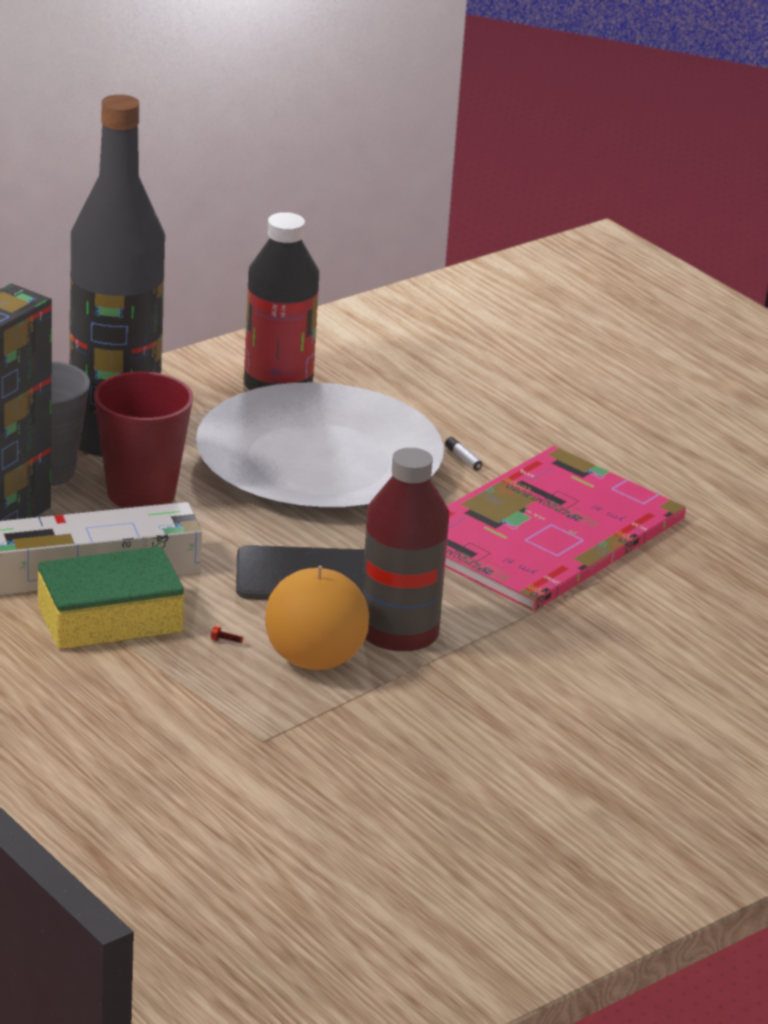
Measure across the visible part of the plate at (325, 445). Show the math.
Physical size ≈ 20.3 cm
Opposite edges: (197, 445), (442, 445)
Size in the image = 442 - 197 = 245 px
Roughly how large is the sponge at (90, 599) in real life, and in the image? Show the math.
Physical size ≈ 11.1 cm
Opposite edges: (39, 606), (183, 588)
Size in the image = √((183 - 39)² + (606 - 588)²) = 145 px
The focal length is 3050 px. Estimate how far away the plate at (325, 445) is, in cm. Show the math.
Distance from the camera = focal length · physical size / size in the image = 3050 · 20.3 / 245 = 252.7 cm
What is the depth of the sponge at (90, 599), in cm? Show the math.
Distance from the camera = focal length · physical size / size in the image = 3050 · 11.1 / 145 = 233.5 cm
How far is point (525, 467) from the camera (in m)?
2.520
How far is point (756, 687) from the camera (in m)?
2.284
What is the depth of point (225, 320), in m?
3.052
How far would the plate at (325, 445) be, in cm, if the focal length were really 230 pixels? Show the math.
Distance from the camera = focal length · physical size / size in the image = 230 · 20.3 / 245 = 19.1 cm
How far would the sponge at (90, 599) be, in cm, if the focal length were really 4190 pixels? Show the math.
Distance from the camera = focal length · physical size / size in the image = 4190 · 11.1 / 145 = 320.8 cm
